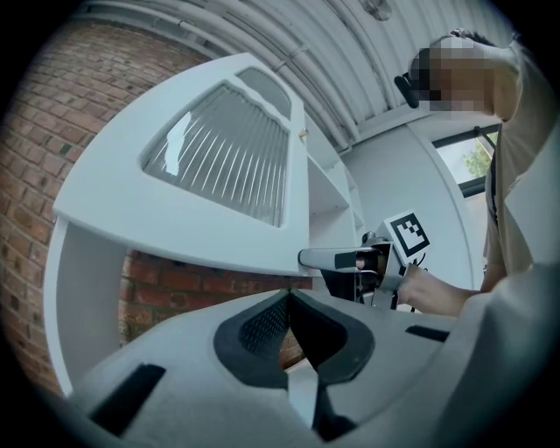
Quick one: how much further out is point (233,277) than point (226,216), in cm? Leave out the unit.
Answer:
28.8
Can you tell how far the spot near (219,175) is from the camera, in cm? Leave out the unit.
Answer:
13.8
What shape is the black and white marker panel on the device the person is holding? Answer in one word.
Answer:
Square
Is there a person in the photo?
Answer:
Yes, a person is on the right side.
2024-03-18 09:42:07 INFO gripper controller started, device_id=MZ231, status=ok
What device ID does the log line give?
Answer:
The device ID is MZ231.
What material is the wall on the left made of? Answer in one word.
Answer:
Brick
